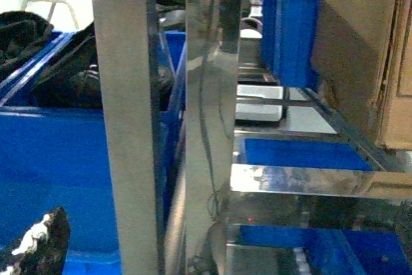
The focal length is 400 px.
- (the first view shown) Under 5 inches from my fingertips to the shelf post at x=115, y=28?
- no
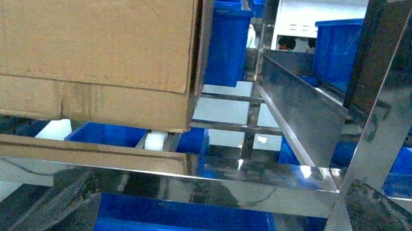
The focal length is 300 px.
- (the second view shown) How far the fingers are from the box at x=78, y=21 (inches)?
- about 11.6 inches
